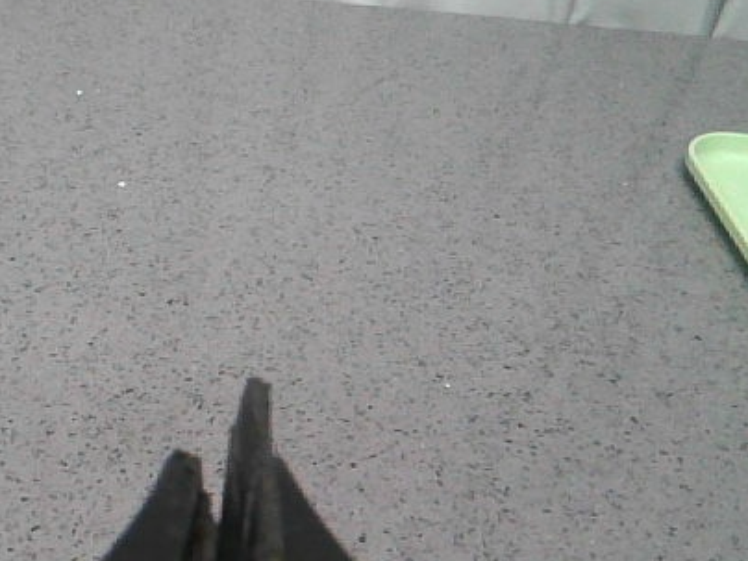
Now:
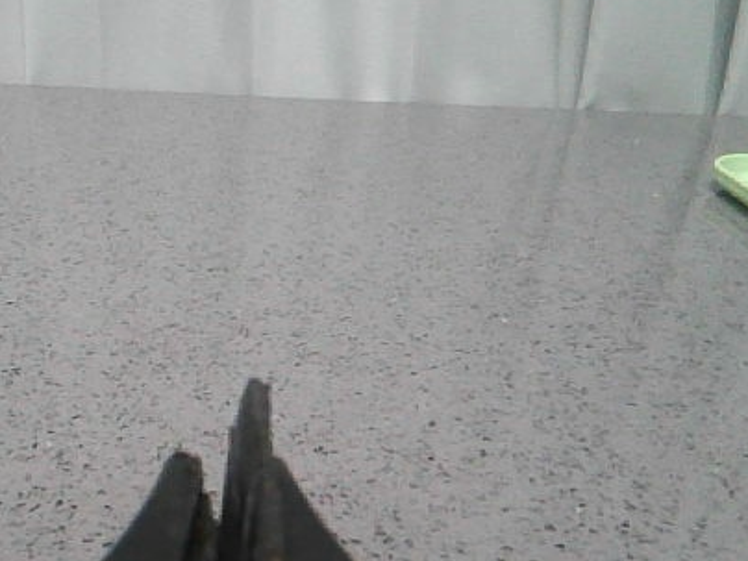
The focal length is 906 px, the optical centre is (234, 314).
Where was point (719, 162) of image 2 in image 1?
[692, 144]
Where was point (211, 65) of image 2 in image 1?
out of view
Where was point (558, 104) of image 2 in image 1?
[550, 17]
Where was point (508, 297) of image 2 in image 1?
[452, 344]
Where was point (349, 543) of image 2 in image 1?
out of view
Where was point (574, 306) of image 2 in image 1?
[513, 361]
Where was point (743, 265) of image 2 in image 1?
[685, 299]
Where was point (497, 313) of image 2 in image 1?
[438, 370]
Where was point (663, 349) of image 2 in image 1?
[585, 427]
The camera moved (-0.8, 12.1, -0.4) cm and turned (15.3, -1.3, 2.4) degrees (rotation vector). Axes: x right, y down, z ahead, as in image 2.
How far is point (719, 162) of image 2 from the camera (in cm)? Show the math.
In image 1: (692, 144)
Lens distortion: small
Corrected for the turn = (692, 144) rotated by (-15.3, 1.3, -2.4) degrees = (708, 368)
Shift in y = 368 - 162 = 206 px
Pixels from centre = 368 - 314 = 54 px
Depth = (focal length * move down - pixels from centre * move ahead) / shift = (906 * 12.1 - 54 * (-0.4)) / 206 = (10962.6 - (-21.6)) / 206 = 10984.2 / 206 = 53.3 cm
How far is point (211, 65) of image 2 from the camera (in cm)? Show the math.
In image 1: out of view, so can't triangulate
Estimated depth ≈ 72.8 cm
